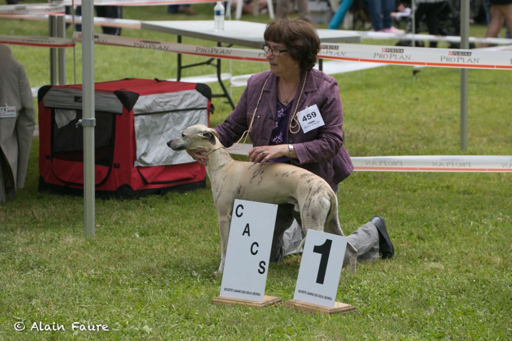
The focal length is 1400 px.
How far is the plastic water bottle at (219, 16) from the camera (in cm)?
1438.5
